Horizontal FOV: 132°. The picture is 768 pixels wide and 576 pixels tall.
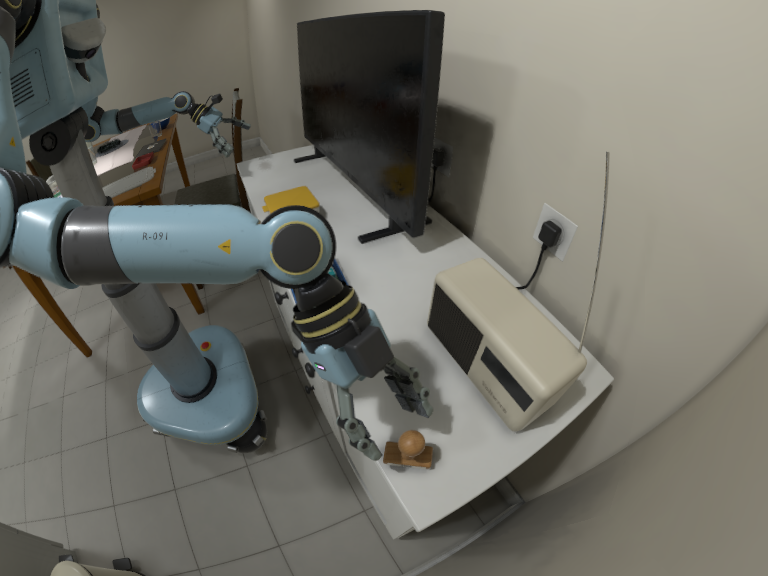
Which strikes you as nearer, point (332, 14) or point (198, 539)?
point (198, 539)

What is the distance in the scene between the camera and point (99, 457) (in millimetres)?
958

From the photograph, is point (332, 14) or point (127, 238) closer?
point (127, 238)

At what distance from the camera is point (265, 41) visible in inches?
76.81

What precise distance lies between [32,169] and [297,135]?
6.292 ft

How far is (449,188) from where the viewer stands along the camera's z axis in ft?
2.616

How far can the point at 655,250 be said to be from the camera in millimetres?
379

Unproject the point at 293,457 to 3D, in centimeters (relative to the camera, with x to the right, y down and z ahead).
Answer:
(-34.0, 63.7, 110.9)

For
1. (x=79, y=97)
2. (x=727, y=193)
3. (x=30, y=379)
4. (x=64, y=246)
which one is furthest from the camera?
(x=30, y=379)

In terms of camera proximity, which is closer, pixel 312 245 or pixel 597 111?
pixel 312 245

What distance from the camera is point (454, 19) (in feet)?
1.764

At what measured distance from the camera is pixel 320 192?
0.891m

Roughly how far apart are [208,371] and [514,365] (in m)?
1.028

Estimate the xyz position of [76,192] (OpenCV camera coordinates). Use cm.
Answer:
(-64.2, -19.9, 46.3)

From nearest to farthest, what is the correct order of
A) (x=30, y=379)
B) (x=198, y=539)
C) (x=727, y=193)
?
(x=727, y=193), (x=198, y=539), (x=30, y=379)

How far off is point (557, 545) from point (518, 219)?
580mm

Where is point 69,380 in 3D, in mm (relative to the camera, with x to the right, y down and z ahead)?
(-1726, 508, 1193)

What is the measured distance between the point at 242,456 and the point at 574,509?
113.7 centimetres

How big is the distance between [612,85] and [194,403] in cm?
136.0

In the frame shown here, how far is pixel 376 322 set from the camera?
31.0 centimetres

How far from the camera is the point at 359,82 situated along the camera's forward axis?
61.2 cm

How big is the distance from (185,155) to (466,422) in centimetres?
377.6

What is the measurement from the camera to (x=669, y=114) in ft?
0.929
